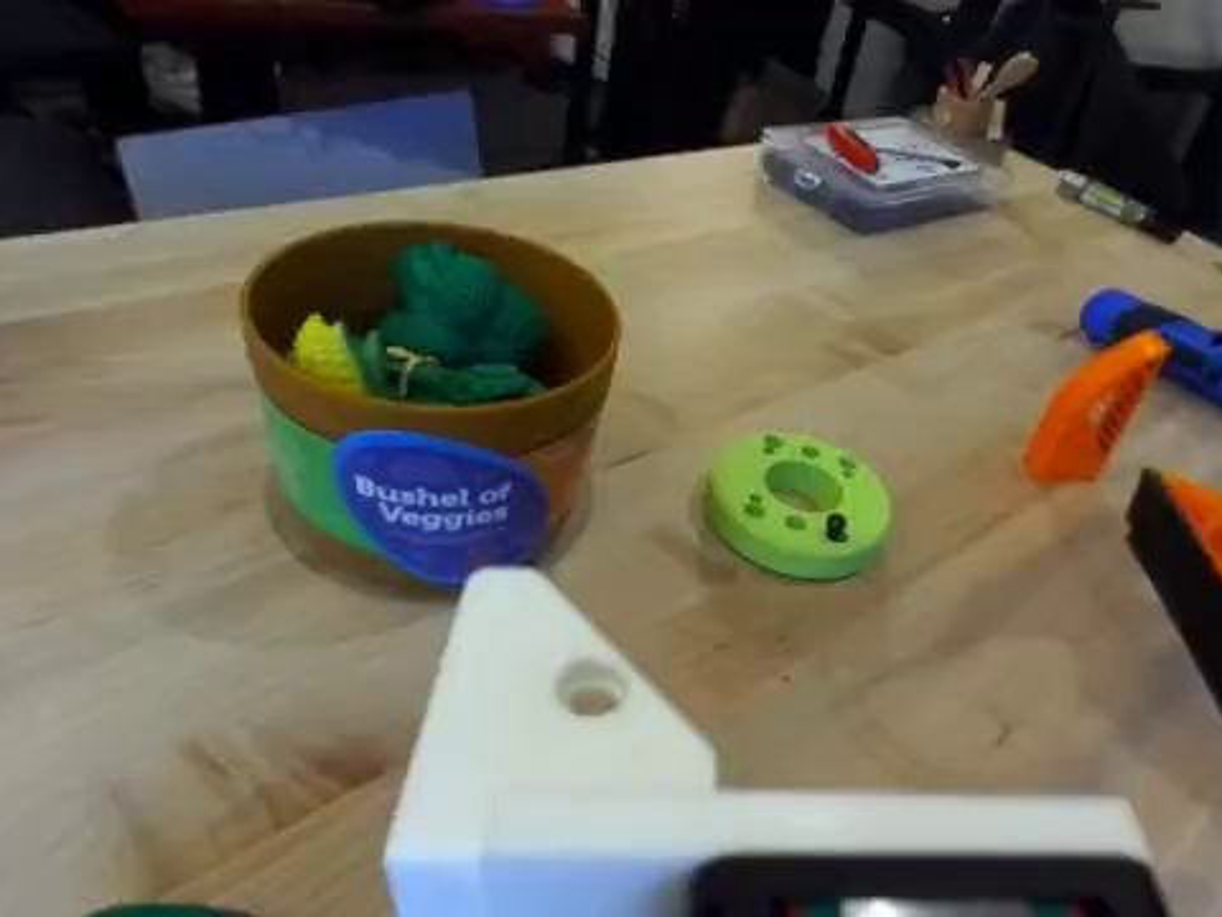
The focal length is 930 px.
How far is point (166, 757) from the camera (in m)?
0.290
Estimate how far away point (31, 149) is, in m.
1.385
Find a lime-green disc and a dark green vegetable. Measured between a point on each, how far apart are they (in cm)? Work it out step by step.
Lime-green disc: pixel (795, 500), depth ≈ 45.0 cm
Dark green vegetable: pixel (464, 312), depth ≈ 36.7 cm
Difference across the image ≈ 15.9 cm
Depth difference = 45.0 - 36.7 = 8.3 cm
Total distance = √(difference across the image² + depth difference²) = √(15.9² + 8.3²) = 17.9 cm
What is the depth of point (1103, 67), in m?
1.585
